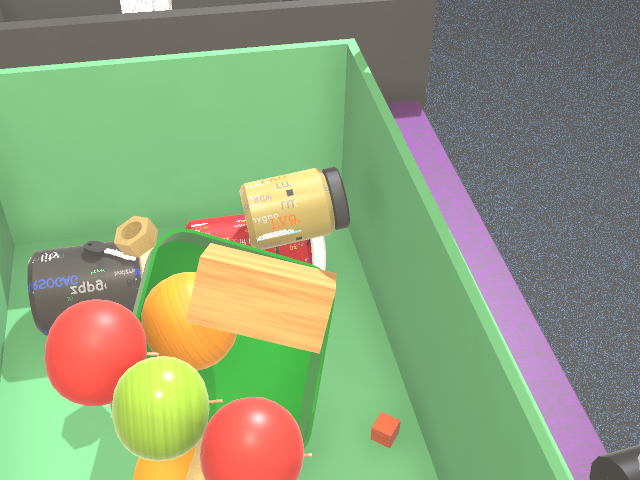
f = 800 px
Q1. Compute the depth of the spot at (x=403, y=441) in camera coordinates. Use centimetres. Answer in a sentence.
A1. It's roughly 72.8 centimeters from the lens.

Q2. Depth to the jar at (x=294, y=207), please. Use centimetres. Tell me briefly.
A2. Roughly 76.2 centimeters.

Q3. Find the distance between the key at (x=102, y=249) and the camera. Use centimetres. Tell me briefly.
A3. Around 77.8 centimeters.

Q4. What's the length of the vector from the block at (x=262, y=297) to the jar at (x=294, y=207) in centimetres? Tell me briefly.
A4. Around 19.4 centimeters, point to point.

